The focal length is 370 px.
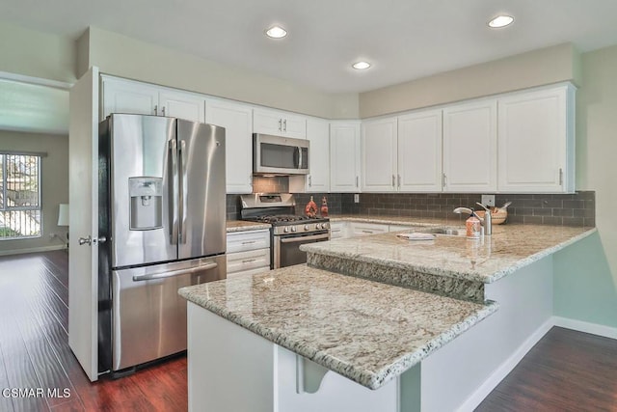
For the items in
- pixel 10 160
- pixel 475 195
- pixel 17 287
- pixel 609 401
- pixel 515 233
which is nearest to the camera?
pixel 609 401

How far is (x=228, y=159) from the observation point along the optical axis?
140 inches

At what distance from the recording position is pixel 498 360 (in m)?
2.39

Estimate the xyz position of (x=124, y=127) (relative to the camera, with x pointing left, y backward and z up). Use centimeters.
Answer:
(119, -238, 50)

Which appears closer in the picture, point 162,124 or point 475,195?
point 162,124

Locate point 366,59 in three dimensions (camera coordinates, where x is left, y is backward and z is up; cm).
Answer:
(-52, -330, 131)

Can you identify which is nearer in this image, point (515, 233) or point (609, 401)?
point (609, 401)

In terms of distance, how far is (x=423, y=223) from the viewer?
12.0 feet

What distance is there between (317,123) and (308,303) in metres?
3.37

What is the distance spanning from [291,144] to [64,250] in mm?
6418

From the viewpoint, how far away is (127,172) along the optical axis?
2.39 metres

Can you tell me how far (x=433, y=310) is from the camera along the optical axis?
120 cm

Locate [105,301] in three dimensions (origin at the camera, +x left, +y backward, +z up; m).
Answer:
(1.33, -2.40, -0.62)

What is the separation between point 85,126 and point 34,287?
11.6ft

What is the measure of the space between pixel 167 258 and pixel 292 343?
190 centimetres

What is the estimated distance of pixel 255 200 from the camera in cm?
405

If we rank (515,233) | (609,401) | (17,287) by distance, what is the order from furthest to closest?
(17,287) → (515,233) → (609,401)

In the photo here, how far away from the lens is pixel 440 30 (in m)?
2.70

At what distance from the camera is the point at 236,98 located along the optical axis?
3557 mm

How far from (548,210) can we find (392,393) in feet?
8.84

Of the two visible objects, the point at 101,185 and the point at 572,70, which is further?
the point at 572,70

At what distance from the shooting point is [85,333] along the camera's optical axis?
241cm

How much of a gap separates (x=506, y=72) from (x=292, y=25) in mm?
1995
